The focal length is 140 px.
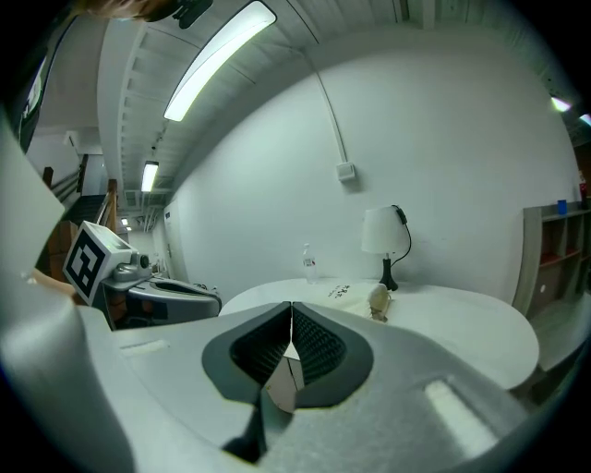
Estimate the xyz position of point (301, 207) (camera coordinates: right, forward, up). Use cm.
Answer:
(4.4, 86.5, 17.6)

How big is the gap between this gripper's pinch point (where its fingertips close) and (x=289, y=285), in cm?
74.7

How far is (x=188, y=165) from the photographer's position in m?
1.858

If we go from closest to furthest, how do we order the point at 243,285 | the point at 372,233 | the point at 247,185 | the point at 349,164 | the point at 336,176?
the point at 372,233 < the point at 349,164 < the point at 336,176 < the point at 247,185 < the point at 243,285

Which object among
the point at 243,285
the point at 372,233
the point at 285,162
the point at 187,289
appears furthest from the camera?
the point at 243,285

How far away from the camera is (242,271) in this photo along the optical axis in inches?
50.29

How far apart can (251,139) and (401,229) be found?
1.259 meters

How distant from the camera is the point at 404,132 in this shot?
1.627ft

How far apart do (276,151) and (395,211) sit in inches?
33.84

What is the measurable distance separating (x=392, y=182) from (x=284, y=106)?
0.934 metres

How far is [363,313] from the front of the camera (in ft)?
1.105

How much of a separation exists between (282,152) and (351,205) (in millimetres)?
602

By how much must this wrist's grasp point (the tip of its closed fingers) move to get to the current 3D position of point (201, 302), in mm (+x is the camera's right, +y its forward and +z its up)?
(-92, 17, -18)

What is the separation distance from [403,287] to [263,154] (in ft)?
4.010

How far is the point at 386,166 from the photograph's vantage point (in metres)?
0.582

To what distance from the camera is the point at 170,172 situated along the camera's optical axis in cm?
227.7

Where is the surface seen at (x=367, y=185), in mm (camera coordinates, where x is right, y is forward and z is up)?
(378, 646, 258)

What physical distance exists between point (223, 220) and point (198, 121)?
1.435 metres

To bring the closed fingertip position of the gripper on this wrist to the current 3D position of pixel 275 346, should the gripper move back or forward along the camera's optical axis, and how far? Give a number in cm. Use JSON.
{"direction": "back", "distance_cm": 2.8}

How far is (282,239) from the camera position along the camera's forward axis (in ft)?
3.201

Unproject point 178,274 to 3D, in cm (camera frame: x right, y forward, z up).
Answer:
(-269.2, 262.5, -91.9)

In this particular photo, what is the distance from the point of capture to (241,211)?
117.8cm

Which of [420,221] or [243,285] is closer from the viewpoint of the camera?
[420,221]

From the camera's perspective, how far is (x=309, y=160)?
2.606 feet

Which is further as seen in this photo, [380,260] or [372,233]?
[380,260]

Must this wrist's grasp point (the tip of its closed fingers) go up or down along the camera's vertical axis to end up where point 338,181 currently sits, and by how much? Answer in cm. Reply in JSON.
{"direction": "up", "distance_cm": 35.2}
